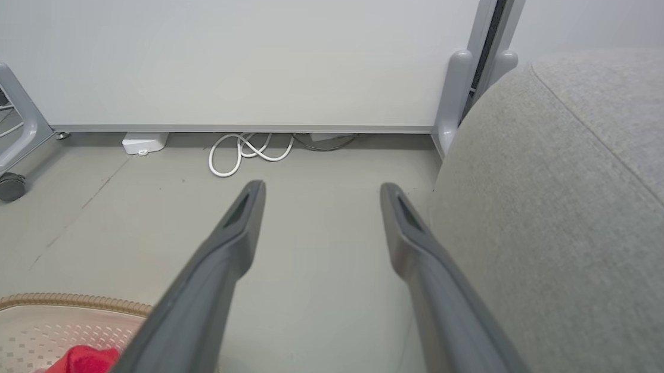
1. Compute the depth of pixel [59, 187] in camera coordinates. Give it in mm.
Estimated at 630 millimeters.
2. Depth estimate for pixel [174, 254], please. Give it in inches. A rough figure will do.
20 inches.
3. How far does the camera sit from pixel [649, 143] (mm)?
152 millimeters.
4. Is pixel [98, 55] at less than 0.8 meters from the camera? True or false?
true
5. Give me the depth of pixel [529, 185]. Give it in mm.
198 millimeters.
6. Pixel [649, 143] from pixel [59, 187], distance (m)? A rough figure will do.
Roughly 0.93 meters.
